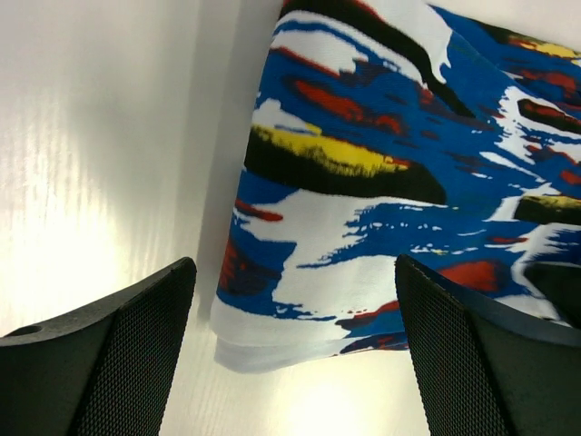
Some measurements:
The extra depth of the spot at (113, 226) over the spot at (140, 342) is 7.2 cm.
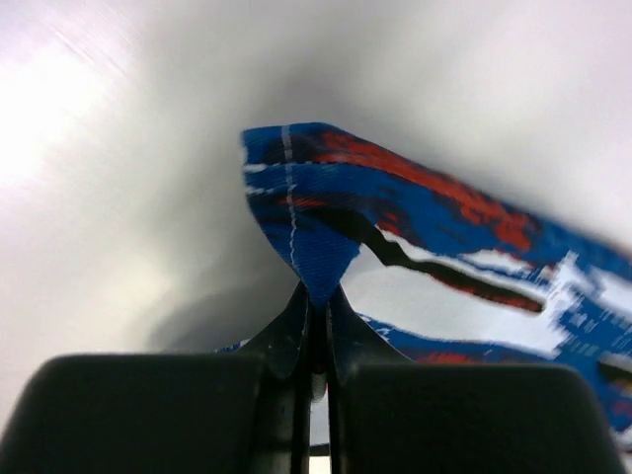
The extra depth of the spot at (241, 311) over the spot at (301, 42) is 3.4 cm.
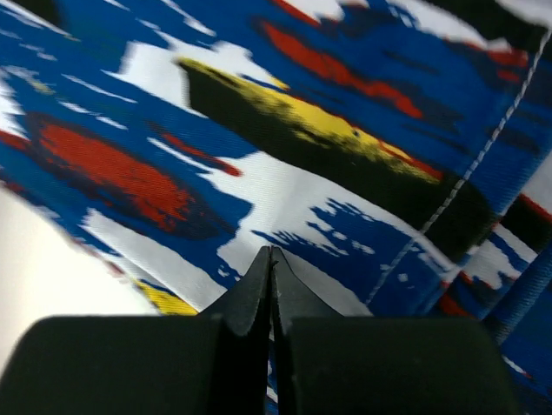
The extra depth of the spot at (156, 235) over the spot at (319, 208) is 2.5 cm.
